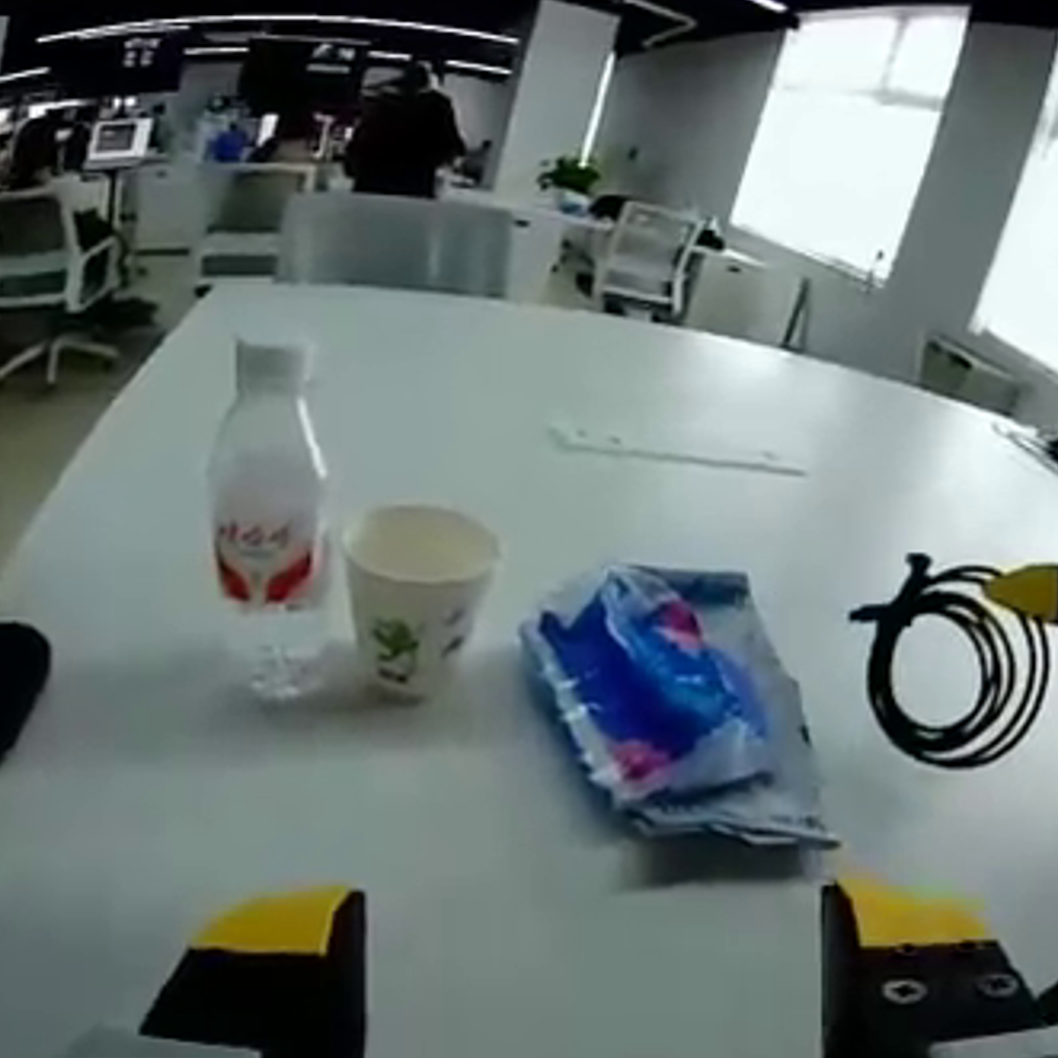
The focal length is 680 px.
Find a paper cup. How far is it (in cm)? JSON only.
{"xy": [417, 599], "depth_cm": 28.8}
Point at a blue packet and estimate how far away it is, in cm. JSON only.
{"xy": [660, 695], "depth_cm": 32.9}
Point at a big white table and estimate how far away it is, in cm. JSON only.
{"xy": [608, 957], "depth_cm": 24.8}
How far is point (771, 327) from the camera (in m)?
3.709
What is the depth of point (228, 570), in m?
0.257
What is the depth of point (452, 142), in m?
2.281
